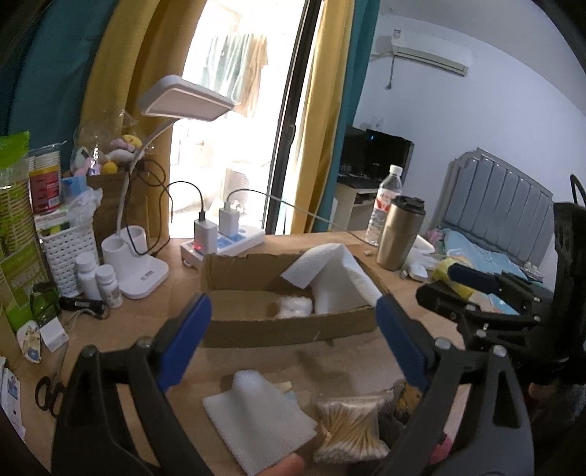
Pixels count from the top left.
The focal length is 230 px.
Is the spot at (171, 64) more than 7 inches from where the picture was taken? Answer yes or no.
Yes
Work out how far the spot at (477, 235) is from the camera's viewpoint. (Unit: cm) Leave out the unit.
164.8
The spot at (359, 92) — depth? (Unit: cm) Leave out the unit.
142.3
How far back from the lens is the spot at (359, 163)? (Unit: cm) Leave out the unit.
182.3
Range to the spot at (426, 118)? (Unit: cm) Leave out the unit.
163.7
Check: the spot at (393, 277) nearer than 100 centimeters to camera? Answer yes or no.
Yes
